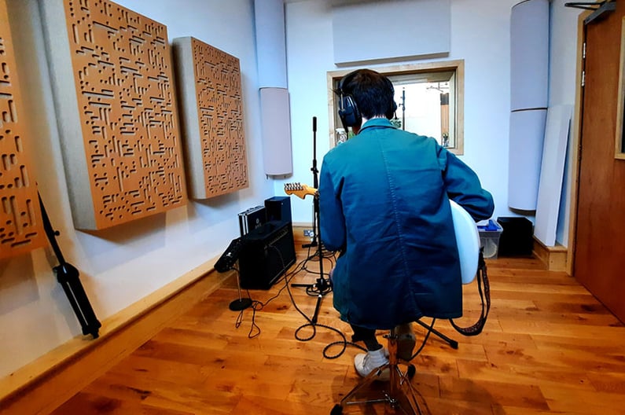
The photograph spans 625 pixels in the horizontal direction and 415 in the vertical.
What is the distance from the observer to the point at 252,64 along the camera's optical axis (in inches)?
140

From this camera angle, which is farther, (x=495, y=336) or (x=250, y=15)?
(x=250, y=15)

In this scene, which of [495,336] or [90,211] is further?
[495,336]

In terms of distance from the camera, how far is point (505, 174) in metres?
3.49

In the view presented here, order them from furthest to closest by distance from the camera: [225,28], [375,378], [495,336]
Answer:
[225,28] > [495,336] > [375,378]

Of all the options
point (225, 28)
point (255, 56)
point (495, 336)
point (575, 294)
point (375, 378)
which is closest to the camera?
point (375, 378)

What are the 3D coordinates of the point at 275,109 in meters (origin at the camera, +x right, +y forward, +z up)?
(-0.39, 3.66, 1.04)

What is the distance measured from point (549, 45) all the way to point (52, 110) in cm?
375

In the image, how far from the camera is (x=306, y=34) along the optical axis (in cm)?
379

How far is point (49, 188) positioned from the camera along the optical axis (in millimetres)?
1597

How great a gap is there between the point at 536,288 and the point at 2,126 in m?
3.22

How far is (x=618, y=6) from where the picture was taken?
6.66ft

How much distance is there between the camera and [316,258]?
3432 mm

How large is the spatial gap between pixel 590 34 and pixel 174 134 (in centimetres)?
290

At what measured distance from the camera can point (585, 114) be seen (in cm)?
248

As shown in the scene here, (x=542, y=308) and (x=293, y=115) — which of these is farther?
(x=293, y=115)

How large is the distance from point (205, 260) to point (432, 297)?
2147 millimetres

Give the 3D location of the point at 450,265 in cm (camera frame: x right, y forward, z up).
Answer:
(42, 103, -17)

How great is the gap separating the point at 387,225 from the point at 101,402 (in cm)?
157

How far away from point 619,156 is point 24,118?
306 cm

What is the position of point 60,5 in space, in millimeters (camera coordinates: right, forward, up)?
(-1114, 1520, 897)

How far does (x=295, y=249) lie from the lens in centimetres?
382

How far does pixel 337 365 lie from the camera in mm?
1766
